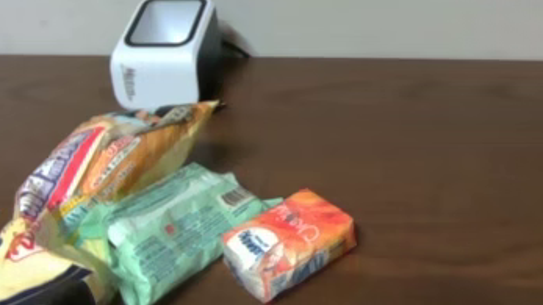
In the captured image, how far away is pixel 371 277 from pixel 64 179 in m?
0.200

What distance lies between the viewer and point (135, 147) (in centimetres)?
34.9

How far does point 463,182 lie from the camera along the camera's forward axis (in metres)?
0.378

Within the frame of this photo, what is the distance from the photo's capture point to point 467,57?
1.877 feet

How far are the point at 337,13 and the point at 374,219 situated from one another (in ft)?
1.015

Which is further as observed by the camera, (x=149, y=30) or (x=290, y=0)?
(x=290, y=0)

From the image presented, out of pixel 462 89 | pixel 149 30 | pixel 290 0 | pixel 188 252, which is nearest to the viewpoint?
pixel 188 252

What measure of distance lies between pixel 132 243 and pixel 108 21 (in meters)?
0.428

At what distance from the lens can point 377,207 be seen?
36.6 cm

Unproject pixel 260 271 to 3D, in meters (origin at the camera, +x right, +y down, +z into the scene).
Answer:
(-0.005, 0.067, 0.294)

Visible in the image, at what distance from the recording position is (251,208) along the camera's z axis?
0.348 m

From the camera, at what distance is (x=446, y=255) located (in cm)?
31.7

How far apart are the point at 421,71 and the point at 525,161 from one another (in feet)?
0.635

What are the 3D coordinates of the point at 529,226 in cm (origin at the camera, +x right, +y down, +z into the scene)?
(17.7, 5.1, 32.8)

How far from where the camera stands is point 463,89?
0.502 metres

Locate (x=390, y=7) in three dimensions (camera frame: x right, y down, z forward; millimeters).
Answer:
(137, -167, 564)

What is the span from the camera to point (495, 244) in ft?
1.045

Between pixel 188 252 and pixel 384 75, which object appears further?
pixel 384 75

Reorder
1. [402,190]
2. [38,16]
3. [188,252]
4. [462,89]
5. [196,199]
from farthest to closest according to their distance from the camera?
1. [38,16]
2. [462,89]
3. [402,190]
4. [196,199]
5. [188,252]

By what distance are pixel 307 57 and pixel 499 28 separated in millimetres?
228

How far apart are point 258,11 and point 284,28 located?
0.035 m

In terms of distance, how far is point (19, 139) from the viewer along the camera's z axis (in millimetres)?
513

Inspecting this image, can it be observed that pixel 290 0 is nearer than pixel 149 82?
No
